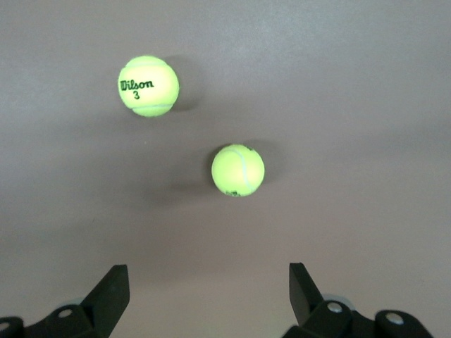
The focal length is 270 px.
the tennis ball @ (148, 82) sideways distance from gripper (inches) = 2.8 left
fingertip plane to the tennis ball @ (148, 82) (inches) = 5.6
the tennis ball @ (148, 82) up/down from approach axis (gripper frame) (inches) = 5.4 up
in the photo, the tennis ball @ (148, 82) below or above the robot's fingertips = above
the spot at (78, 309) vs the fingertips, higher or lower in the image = lower
